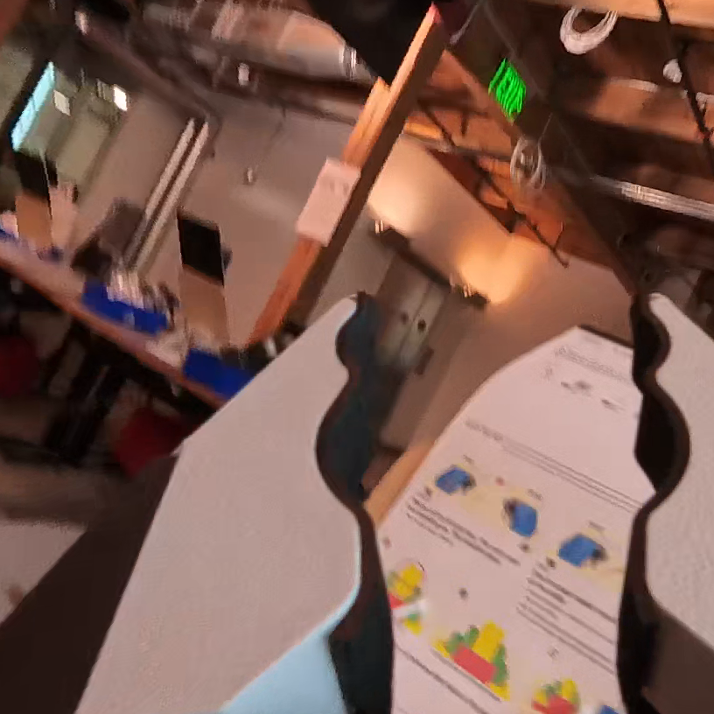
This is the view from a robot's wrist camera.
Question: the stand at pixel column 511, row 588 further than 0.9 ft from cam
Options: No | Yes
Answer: Yes

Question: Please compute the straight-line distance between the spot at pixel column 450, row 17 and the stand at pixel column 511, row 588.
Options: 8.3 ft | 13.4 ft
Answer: 13.4 ft

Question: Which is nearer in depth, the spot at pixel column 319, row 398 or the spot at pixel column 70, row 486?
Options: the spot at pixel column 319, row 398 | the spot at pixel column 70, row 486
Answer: the spot at pixel column 319, row 398

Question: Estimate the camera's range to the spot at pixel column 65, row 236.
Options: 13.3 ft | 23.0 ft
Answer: 13.3 ft

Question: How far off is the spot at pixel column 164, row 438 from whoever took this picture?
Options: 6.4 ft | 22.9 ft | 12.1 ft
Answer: 12.1 ft

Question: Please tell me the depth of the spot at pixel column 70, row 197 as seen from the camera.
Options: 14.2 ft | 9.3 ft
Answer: 14.2 ft

